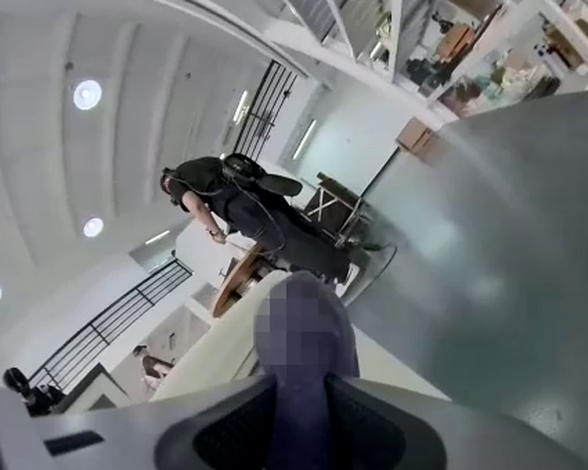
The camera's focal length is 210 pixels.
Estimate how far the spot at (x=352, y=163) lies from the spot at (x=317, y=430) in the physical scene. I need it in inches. Around 234.8 in.
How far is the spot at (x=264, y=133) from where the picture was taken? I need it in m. The depth is 5.194 m.
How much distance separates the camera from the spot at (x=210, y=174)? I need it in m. I'd say 1.349 m.
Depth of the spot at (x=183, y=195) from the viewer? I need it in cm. Around 132.0 cm.
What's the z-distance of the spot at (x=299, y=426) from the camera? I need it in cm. Depth: 7.8 cm.
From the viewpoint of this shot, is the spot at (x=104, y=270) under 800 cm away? yes
